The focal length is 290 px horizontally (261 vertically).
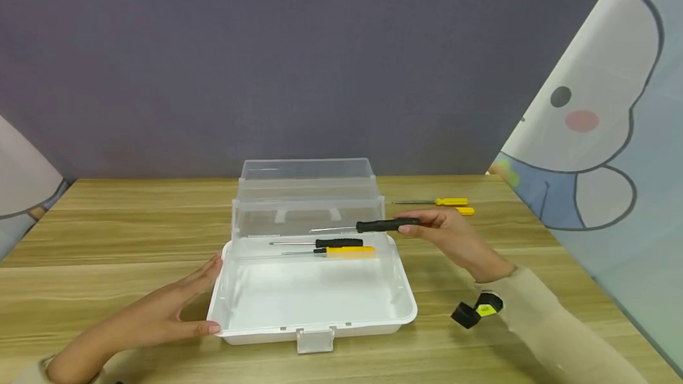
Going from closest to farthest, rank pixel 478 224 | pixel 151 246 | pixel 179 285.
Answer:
1. pixel 179 285
2. pixel 151 246
3. pixel 478 224

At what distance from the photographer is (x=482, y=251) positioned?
36.9 cm

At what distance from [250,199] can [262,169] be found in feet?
0.209

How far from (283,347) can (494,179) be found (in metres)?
0.624

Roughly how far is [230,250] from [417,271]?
32.1 centimetres

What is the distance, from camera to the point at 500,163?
2.347ft

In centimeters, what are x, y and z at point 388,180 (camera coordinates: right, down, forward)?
(10.9, -3.2, 68.3)

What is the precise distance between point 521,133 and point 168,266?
75.5 cm

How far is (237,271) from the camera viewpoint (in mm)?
477

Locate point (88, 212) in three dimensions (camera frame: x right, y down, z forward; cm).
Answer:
(-49.6, 4.4, 54.3)

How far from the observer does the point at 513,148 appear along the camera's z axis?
0.669 m

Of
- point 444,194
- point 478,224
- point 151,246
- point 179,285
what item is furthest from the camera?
point 444,194

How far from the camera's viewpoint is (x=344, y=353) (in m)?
0.406

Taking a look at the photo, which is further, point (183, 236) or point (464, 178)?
point (464, 178)

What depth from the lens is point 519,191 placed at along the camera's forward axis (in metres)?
0.692

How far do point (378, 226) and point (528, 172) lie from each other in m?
0.458

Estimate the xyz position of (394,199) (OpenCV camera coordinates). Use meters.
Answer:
(0.115, 0.018, 0.641)

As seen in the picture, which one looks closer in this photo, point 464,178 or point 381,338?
point 381,338

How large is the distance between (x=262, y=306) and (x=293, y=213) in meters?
0.206

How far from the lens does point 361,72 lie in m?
0.479

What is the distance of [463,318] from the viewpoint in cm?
37.9

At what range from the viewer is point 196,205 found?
58.5cm

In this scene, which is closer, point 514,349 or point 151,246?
point 514,349
